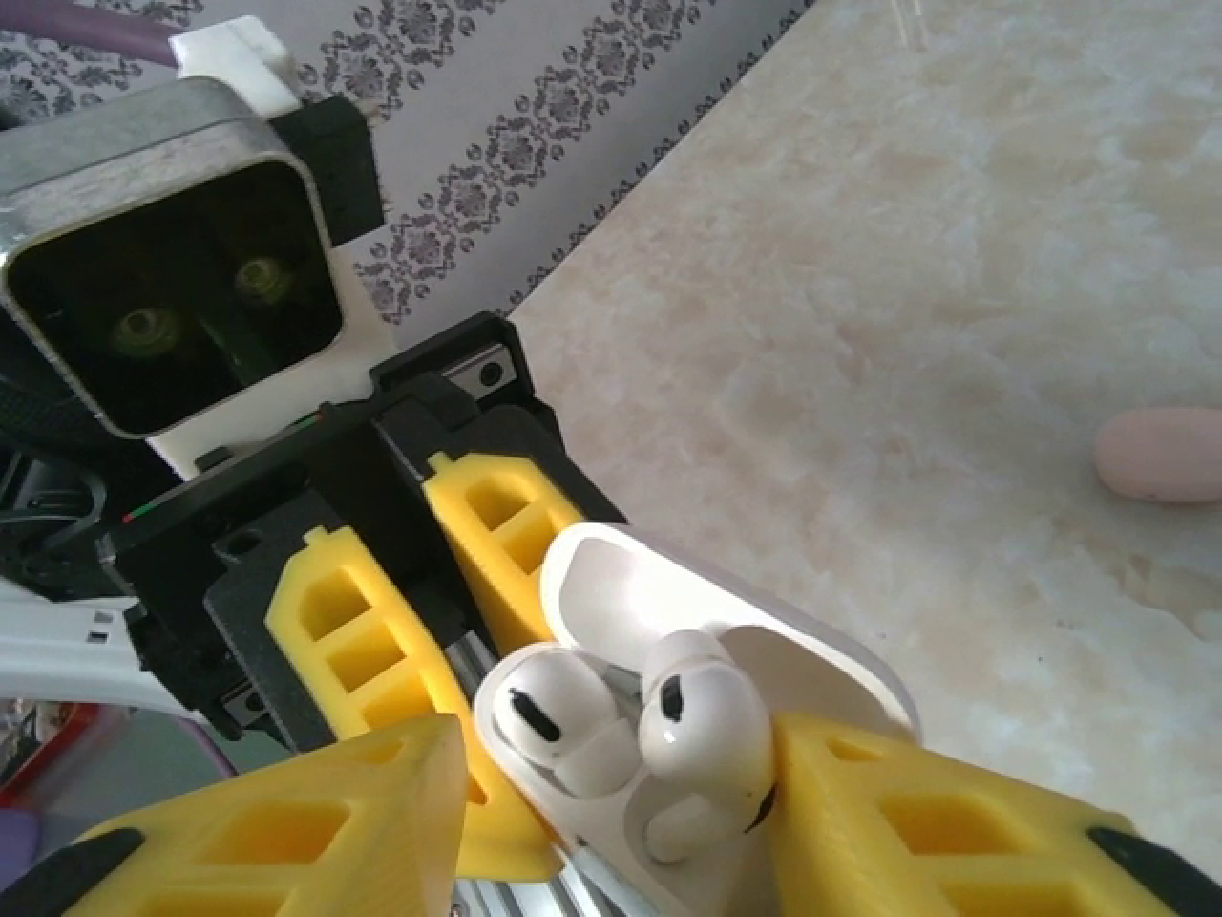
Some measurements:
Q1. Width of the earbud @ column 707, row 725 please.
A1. Around 1.4 cm

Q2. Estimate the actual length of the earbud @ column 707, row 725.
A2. Around 2.5 cm

